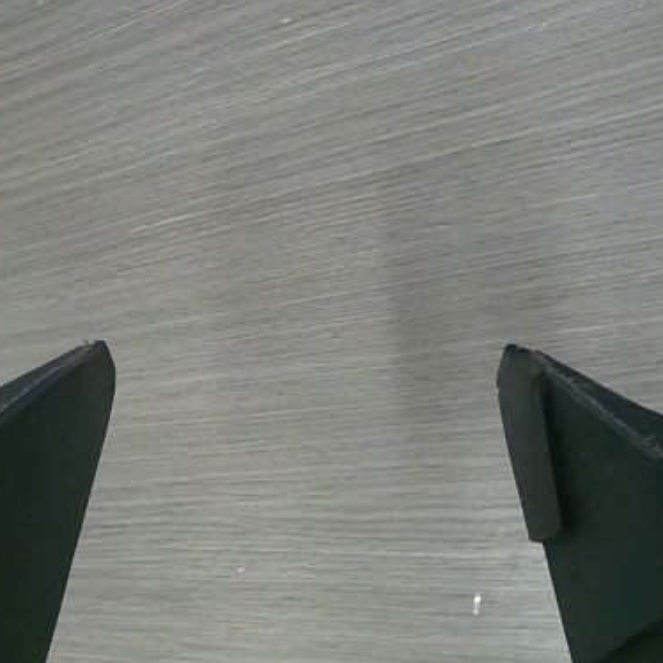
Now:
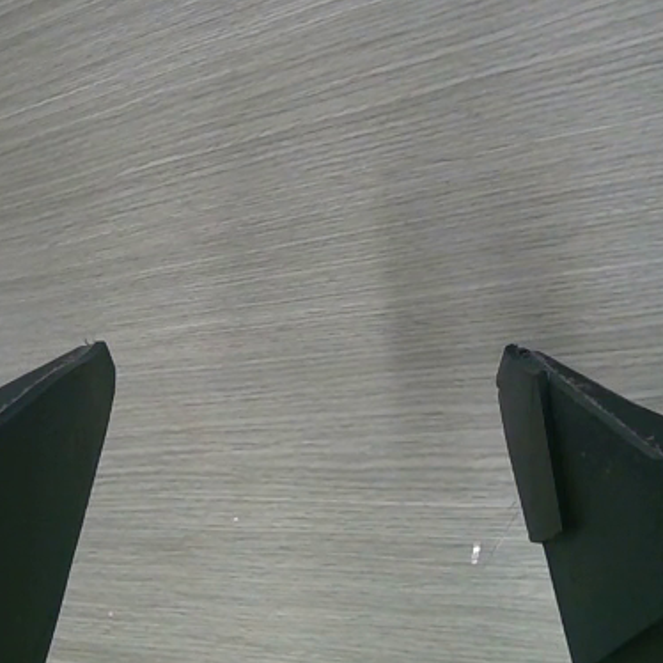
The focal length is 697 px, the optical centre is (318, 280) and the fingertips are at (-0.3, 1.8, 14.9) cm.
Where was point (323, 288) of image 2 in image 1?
[328, 344]
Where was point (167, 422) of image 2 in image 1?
[174, 474]
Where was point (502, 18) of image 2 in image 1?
[495, 92]
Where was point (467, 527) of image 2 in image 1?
[468, 577]
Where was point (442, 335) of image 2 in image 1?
[442, 392]
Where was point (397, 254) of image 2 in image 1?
[399, 312]
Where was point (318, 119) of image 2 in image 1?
[322, 183]
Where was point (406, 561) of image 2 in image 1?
[409, 611]
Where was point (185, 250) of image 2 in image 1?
[194, 306]
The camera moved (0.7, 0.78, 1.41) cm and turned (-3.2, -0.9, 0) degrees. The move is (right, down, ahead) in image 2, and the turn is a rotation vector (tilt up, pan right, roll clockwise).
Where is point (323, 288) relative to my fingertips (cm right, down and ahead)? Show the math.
In image 1: (328, 344)
Lens distortion: small
With the camera's turn undone = (328, 344) rotated by (3.2, 0.9, 0) degrees = (339, 305)
Disparity in y = 305 - 288 = 17 px
Pixels from centre = 305 - 280 = 25 px
Depth = (focal length × move down - pixels from centre × move ahead) / disparity = (697 × 0.78 - 25 × 1.41) / 17 = (543.66 - 35.25) / 17 = 508.41 / 17 = 29.9 cm
Right of the camera = (x - centre x) × depth / focal length = (323 - 318) × 29.9 / 697 = 0.2 cm
Down from the camera = (y - centre y) × depth / focal length = (288 - 280) × 29.9 / 697 = 0.3 cm
From the fingertips = (right, down, depth) - fingertips = (0.2, 0.3, 29.9) - (-0.3, 1.8, 14.9) = (0.5, -1.5, 15.0) cm
Between the fingers? no
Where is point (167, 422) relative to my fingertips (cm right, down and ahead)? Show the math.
In image 1: (174, 474)
Lens distortion: small
With the camera's turn undone = (174, 474) rotated by (3.2, 0.9, 0) degrees = (187, 432)
Disparity in x = 187 - 167 = 20 px
Pixels from centre = 187 - 318 = -131 px
Depth = (focal length × move right - pixels from centre × move ahead) / disparity = (697 × 0.7 - (-131) × 1.41) / 20 = (487.9 - (-184.71)) / 20 = 672.61 / 20 = 33.6 cm
Right of the camera = (x - centre x) × depth / focal length = (167 - 318) × 33.6 / 697 = -7.3 cm
Down from the camera = (y - centre y) × depth / focal length = (422 - 280) × 33.6 / 697 = 6.8 cm
From the fingertips = (right, down, depth) - fingertips = (-7.3, 6.8, 33.6) - (-0.3, 1.8, 14.9) = (-7.0, 5.0, 18.7) cm
Between the fingers? no
